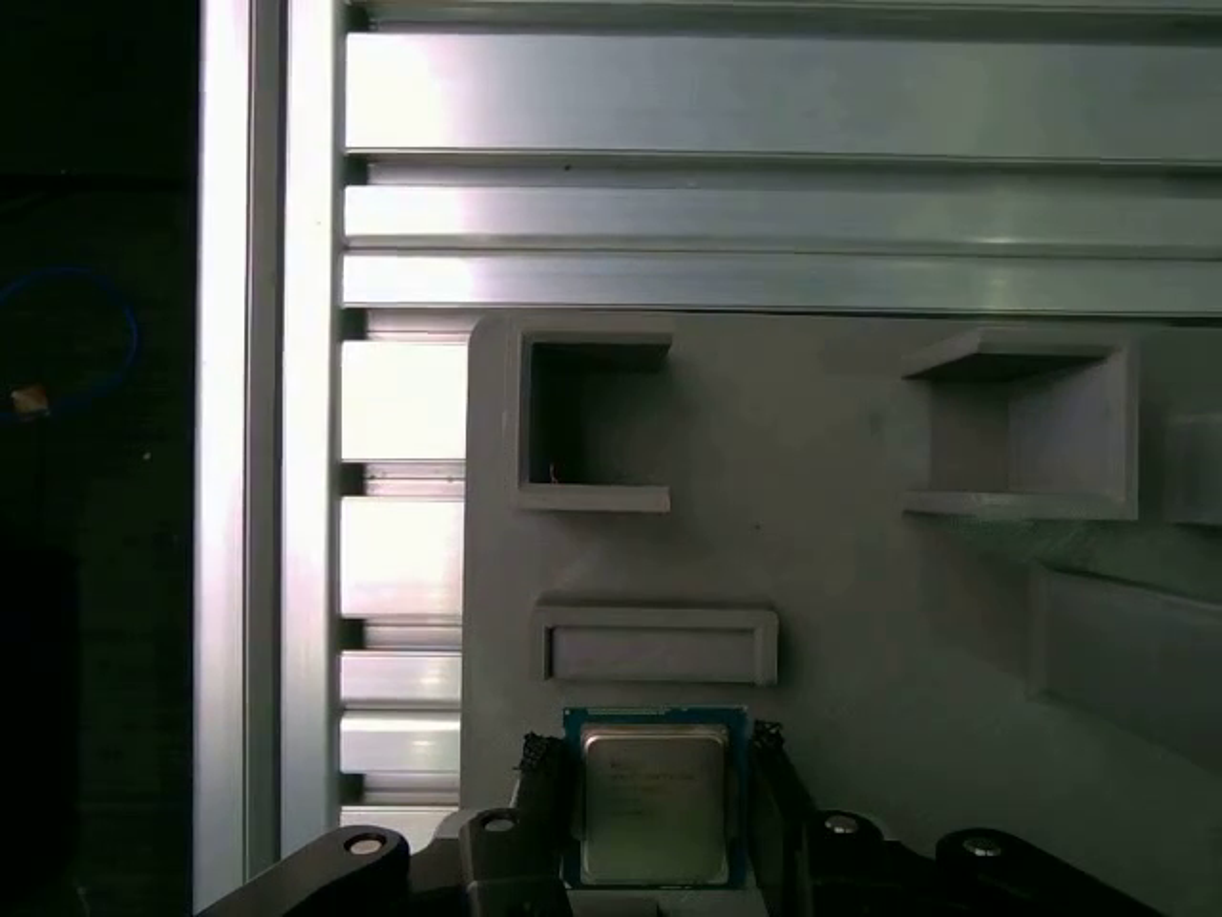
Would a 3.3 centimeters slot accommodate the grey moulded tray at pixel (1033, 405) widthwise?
No

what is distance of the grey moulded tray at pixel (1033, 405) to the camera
About 176 millimeters

